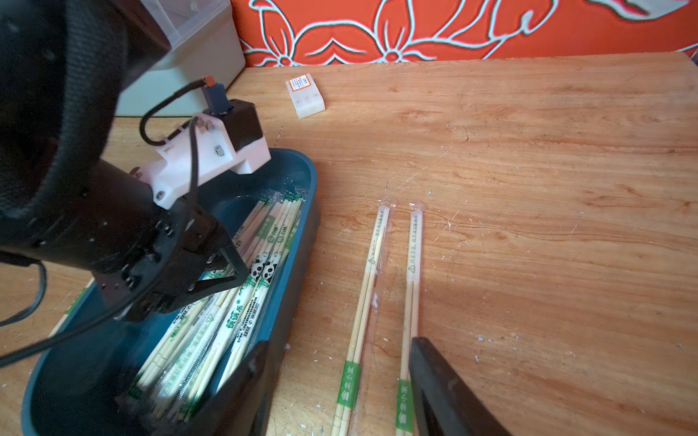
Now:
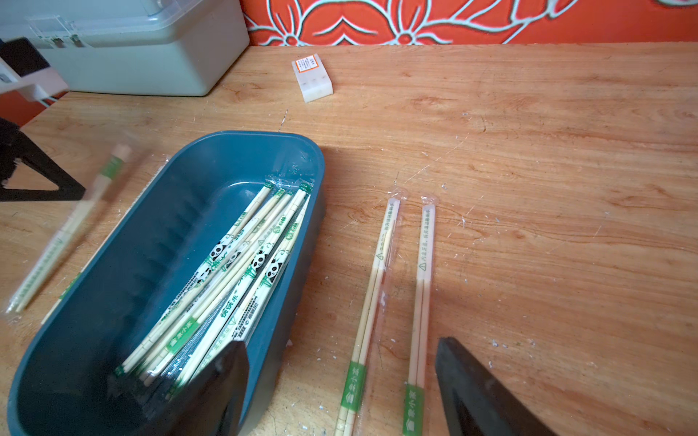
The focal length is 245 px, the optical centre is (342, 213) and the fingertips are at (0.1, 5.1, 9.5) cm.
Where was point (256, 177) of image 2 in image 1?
[253, 191]
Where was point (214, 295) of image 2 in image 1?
[218, 305]
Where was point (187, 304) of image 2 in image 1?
[193, 317]
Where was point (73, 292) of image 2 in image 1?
[80, 306]
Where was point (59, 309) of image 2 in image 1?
[67, 323]
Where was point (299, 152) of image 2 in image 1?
[293, 165]
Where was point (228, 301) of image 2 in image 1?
[232, 312]
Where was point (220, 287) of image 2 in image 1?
[222, 298]
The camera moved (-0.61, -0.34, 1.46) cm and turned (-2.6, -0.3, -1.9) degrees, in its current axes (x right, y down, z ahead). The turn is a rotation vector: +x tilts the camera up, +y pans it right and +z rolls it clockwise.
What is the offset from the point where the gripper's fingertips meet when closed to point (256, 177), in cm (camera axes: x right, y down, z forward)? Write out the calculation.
Same point in image 1: (253, 191)
Lens distortion: small
Corrected for the turn = (253, 191) rotated by (2.6, 0.3, 1.9) degrees = (255, 177)
Parallax in x = 255 - 256 = -1 px, too small to triangulate
Depth ≈ 29.3 cm
Right of the camera ≈ -10.2 cm
Down from the camera ≈ -4.0 cm
From the fingertips = (right, down, depth) - fingertips = (-10.2, -4.0, 29.3) - (0.1, 5.1, 9.5) = (-10.3, -9.1, 19.8) cm
Is that point where the fingertips would close? no
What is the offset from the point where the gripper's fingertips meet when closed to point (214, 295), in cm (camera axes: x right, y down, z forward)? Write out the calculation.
Same point in image 1: (218, 305)
Lens distortion: small
Corrected for the turn = (218, 305) rotated by (2.6, 0.3, 1.9) degrees = (219, 288)
Parallax in y = 288 - 295 = -7 px, too small to triangulate
Depth ≈ 22.6 cm
Right of the camera ≈ -11.8 cm
Down from the camera ≈ 7.1 cm
From the fingertips = (right, down, depth) - fingertips = (-11.8, 7.1, 22.6) - (0.1, 5.1, 9.5) = (-11.9, 2.0, 13.1) cm
Is that point where the fingertips would close? no
